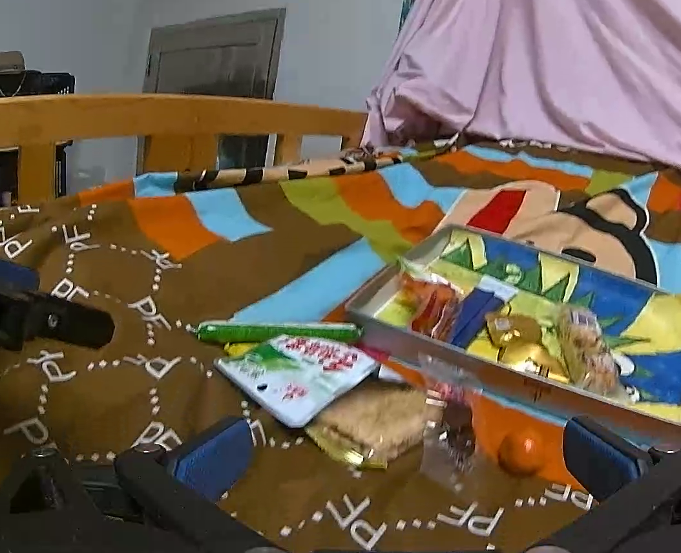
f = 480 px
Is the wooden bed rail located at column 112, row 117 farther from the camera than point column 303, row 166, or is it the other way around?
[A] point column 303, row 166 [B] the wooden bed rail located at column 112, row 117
A
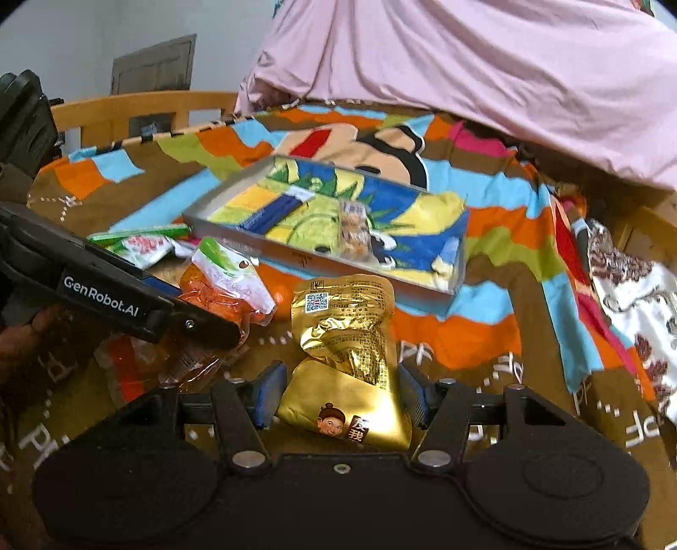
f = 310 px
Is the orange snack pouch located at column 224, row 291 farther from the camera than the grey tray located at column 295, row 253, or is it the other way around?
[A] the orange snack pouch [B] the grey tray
B
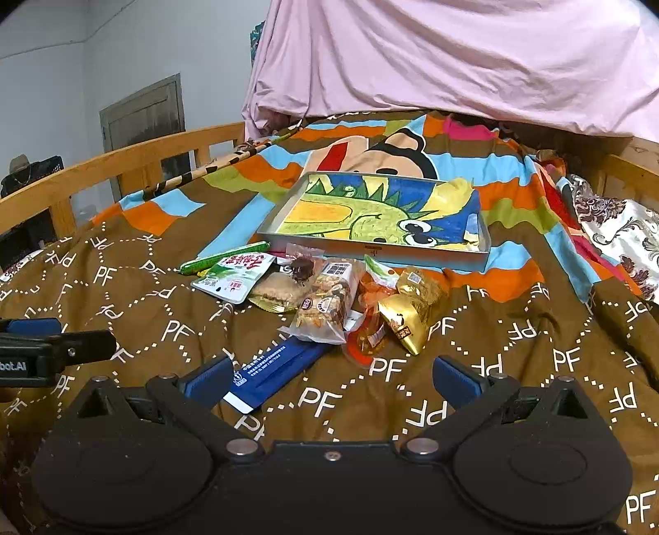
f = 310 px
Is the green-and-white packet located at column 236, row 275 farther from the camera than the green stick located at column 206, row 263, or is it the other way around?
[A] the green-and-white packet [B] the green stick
B
